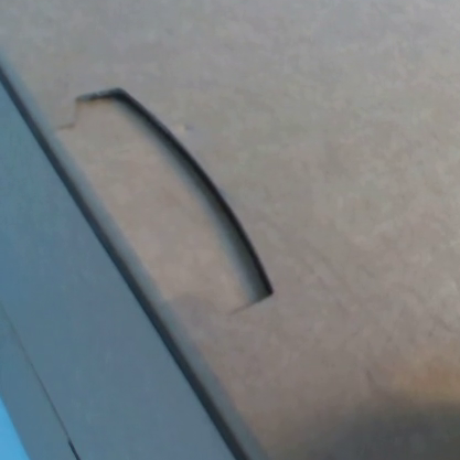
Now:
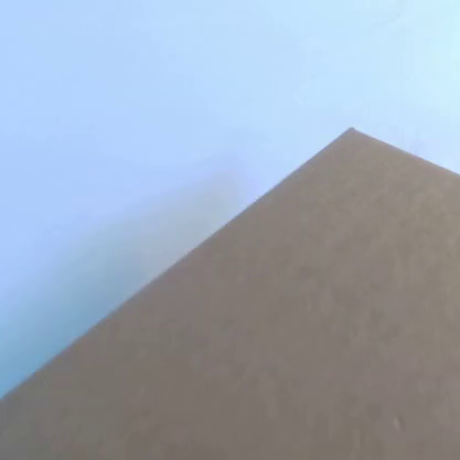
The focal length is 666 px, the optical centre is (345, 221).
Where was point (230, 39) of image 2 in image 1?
out of view
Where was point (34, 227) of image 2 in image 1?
out of view
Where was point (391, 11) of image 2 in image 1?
out of view
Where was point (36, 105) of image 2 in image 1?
out of view
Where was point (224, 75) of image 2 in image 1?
out of view
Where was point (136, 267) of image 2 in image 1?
out of view
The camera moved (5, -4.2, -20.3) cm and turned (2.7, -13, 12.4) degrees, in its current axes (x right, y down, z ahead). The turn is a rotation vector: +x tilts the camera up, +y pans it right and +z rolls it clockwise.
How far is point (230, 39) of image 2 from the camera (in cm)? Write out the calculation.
In image 1: out of view, so can't triangulate
Estimated depth ≈ 45.8 cm
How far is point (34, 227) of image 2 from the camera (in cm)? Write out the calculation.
In image 1: out of view, so can't triangulate
Estimated depth ≈ 44.5 cm
